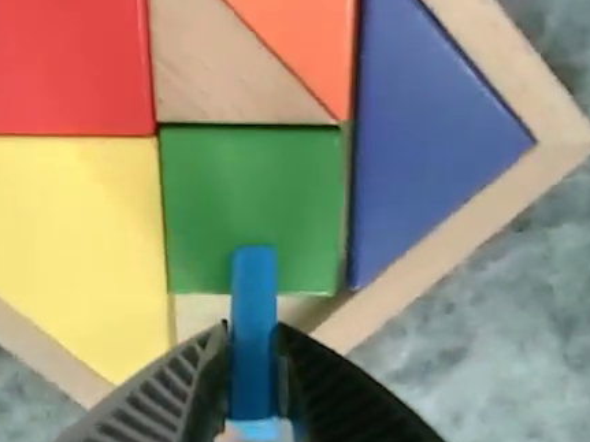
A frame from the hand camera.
> distance from camera to point (x=178, y=208)? Reply in plain English.
Around 125 mm.
> Please compute the straight-line distance between point (x=546, y=207) and point (x=26, y=80). Reply in plain English.
Roughly 108 mm.
> Less than 50 mm from the camera: is that where point (x=199, y=149) is? (yes/no)
no
> Quick one: depth of point (x=546, y=207)? Reply in plain English.
137 mm, roughly.
> Can you estimate how far point (x=178, y=208) is from point (x=481, y=49)? Reply in plain English.
That's roughly 65 mm.
